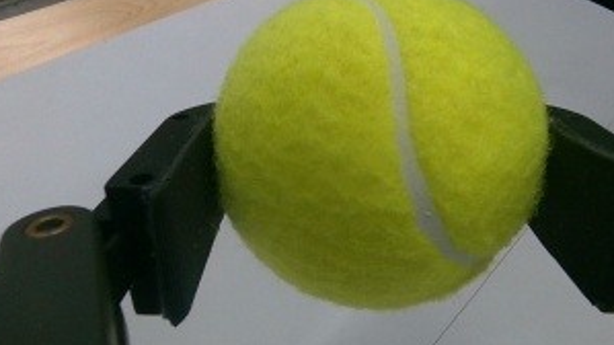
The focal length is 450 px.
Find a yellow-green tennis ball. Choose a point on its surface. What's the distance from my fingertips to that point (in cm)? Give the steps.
Where the fingertips would meet: at (362, 153), depth ≈ 10.8 cm
Yellow-green tennis ball: at (380, 132), depth ≈ 5.8 cm
Forward = object depth - fingertip depth = 5.8 - 10.8 = -5.0 cm
Right of the fingertips ≈ 0.0 cm
Down from the fingertips ≈ -0.1 cm
Total distance = √(forward² + right² + down²) = √((-5.0)² + 0.0² + (-0.1)²) = 5.0 cm
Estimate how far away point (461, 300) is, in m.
0.223
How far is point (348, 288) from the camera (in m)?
0.069
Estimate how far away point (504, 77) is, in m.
0.065
